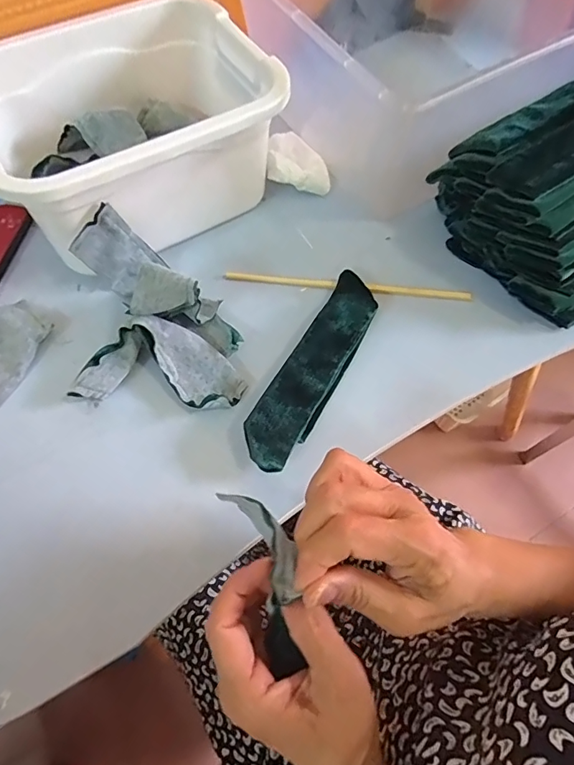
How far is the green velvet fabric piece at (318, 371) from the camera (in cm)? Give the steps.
Edges: (367, 288), (254, 463)
Actual size ≈ 17.2 cm
Apparent size = √((367 − 254)² + (463 − 288)²) = 208 px
Focal length ≈ 460 px
Depth = focal length × actual size ÷ apparent size = 460 × 17.2 ÷ 208 = 38.0 cm
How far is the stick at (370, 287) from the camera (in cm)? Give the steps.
Edges: (222, 276), (473, 297)
Actual size ≈ 24.0 cm
Apparent size = √((473 − 222)² + (297 − 276)²) = 252 px
Depth = focal length × actual size ÷ apparent size = 460 × 24.0 ÷ 252 = 43.8 cm
